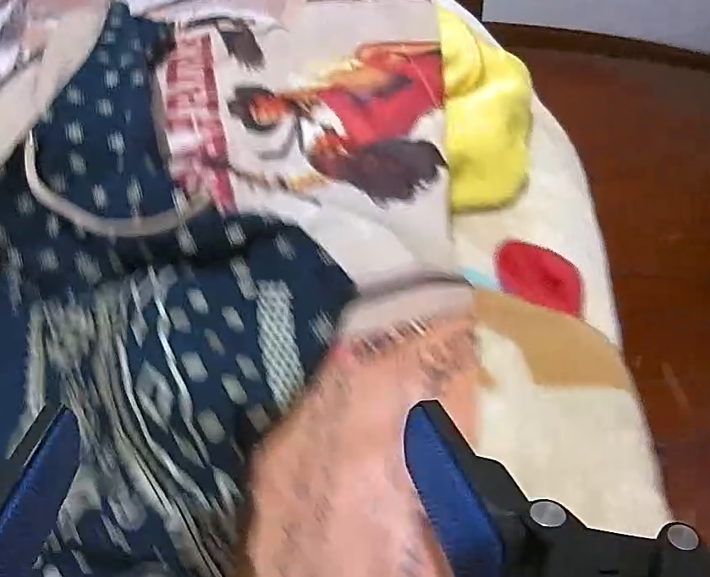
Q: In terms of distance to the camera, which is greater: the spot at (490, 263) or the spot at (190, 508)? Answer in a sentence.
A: That would be the spot at (490, 263).
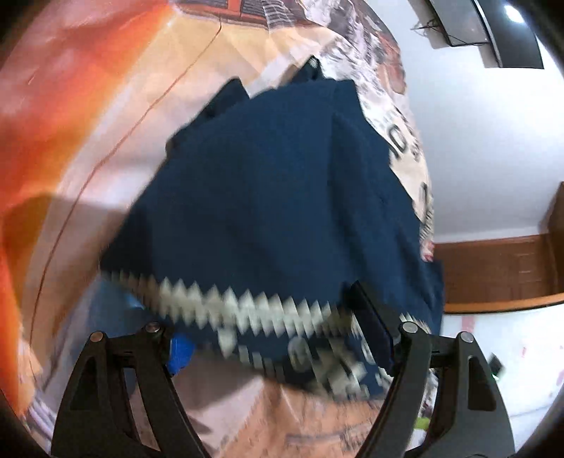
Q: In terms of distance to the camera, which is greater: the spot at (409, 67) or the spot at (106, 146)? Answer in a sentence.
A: That would be the spot at (409, 67).
